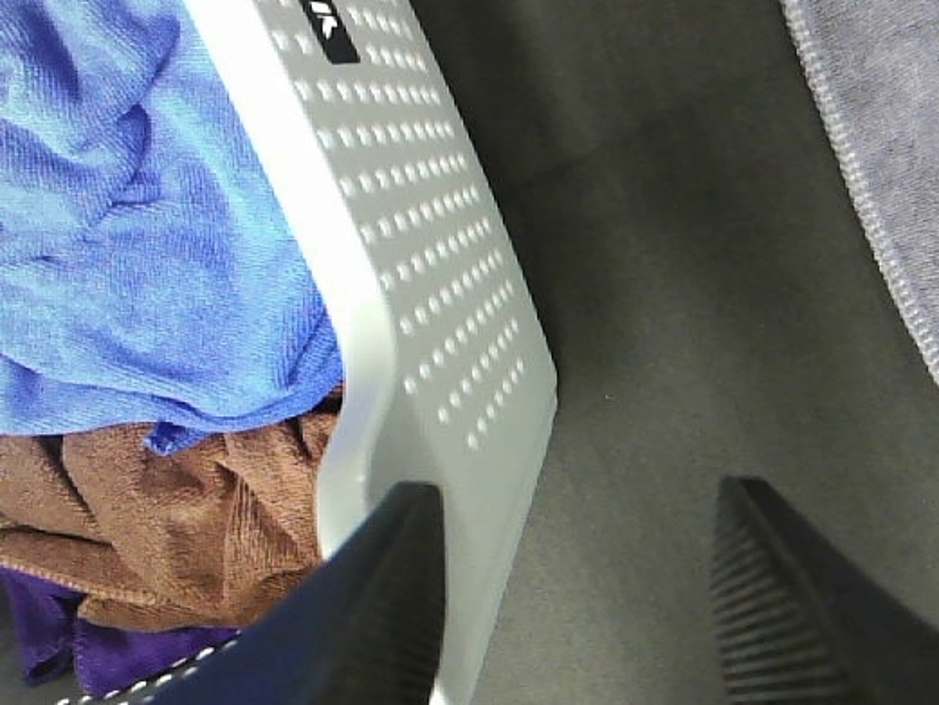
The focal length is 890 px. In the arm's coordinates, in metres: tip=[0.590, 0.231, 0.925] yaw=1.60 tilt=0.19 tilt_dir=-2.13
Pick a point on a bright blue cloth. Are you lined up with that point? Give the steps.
Bright blue cloth: at (163, 302)
Where the gripper would land: (651, 263)
Offset right in the image ≈ -0.141 m
Offset up in the image ≈ -0.006 m
Image right, in the arm's axes = (cos(yaw), sin(yaw)) = (cos(1.60), sin(1.60)) = (-0.029, 1.000)
Image up, in the arm's axes = (-sin(yaw), cos(yaw)) = (-1.000, -0.029)
Move = offset right * image right + offset up * image up = -0.141 * (-0.029, 1.000) + (-0.006) * (-1.000, -0.029) = (0.010, -0.141) m
New position = tip + move = (0.590, 0.231) + (0.010, -0.141) = (0.600, 0.090) m
Length of the move = sqrt(0.010^2 + (-0.141)^2) = 0.141 m
Lined up (within 0.02 m)? 0.141 >= 0.02, so no
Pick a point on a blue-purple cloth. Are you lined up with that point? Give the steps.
Blue-purple cloth: at (110, 659)
Where the gripper would land: (651, 263)
Offset right in the image ≈ -0.170 m
Offset up in the image ≈ -0.128 m
Image right, in the arm's axes = (cos(yaw), sin(yaw)) = (cos(1.60), sin(1.60)) = (-0.029, 1.000)
Image up, in the arm's axes = (-sin(yaw), cos(yaw)) = (-1.000, -0.029)
Move = offset right * image right + offset up * image up = -0.170 * (-0.029, 1.000) + (-0.128) * (-1.000, -0.029) = (0.133, -0.166) m
New position = tip + move = (0.590, 0.231) + (0.133, -0.166) = (0.723, 0.065) m
Length of the move = sqrt(0.133^2 + (-0.166)^2) = 0.213 m
Lined up (within 0.02 m)? 0.213 >= 0.02, so no
